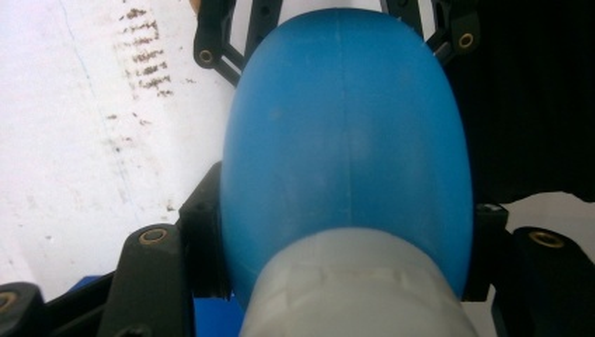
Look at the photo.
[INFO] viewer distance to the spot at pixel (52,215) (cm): 33.0
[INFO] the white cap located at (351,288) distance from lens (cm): 5.2
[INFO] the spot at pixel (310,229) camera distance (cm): 6.8
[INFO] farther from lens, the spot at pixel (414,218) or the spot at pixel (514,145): spot at pixel (514,145)
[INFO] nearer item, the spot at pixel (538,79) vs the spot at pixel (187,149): spot at pixel (187,149)
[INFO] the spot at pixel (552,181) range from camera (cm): 39.5
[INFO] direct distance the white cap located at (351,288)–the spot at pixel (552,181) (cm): 47.2
